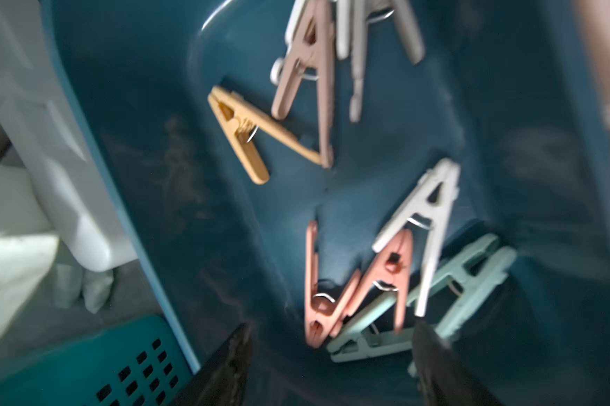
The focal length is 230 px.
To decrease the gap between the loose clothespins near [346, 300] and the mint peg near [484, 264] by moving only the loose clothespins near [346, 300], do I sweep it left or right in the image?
right
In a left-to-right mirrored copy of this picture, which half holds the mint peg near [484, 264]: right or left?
left
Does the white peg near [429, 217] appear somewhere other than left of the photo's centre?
yes
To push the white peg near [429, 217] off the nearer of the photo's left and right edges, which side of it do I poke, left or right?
left
